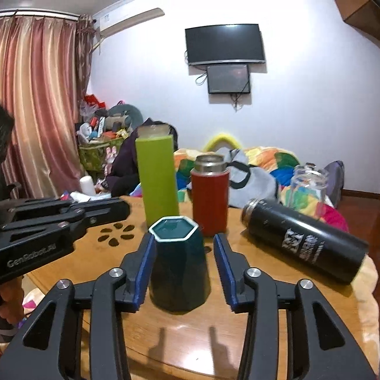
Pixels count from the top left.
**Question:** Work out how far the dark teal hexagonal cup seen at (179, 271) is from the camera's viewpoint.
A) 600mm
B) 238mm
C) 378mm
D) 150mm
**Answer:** D

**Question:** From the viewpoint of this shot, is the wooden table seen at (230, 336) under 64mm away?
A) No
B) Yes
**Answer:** A

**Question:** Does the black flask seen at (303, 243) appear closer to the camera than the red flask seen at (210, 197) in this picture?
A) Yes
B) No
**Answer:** A

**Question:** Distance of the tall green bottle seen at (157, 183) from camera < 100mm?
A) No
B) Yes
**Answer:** A

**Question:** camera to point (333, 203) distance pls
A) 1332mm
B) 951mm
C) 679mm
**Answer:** A

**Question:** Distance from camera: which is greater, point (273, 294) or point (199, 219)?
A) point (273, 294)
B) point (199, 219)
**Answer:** B

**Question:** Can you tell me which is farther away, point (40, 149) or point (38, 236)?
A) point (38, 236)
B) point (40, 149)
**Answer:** B

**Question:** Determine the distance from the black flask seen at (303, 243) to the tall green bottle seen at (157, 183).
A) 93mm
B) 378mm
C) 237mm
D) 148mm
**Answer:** C

